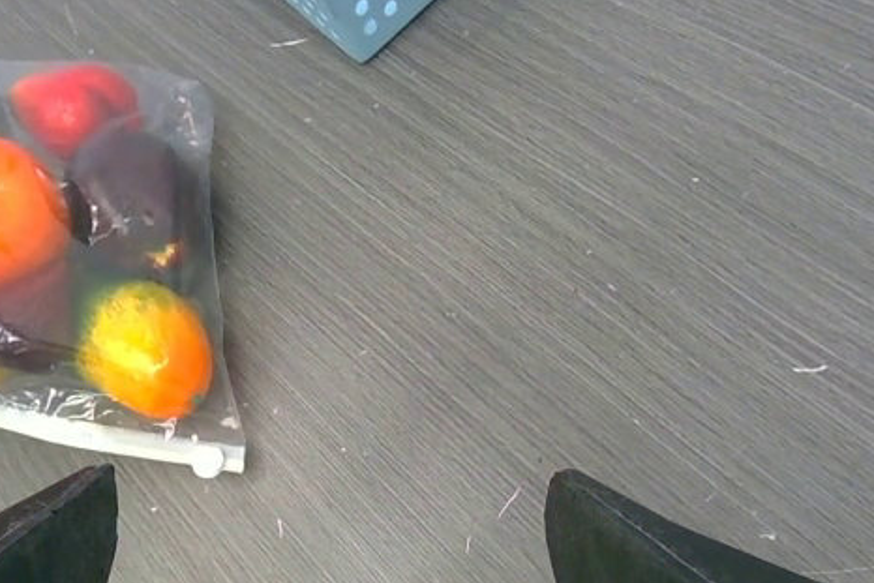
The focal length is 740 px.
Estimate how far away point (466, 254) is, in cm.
37.4
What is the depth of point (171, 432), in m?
0.37
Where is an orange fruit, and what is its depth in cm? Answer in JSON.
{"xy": [143, 340], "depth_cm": 36.2}
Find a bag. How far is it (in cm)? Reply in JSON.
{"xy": [0, 255], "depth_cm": 35.5}
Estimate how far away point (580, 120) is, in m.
0.37
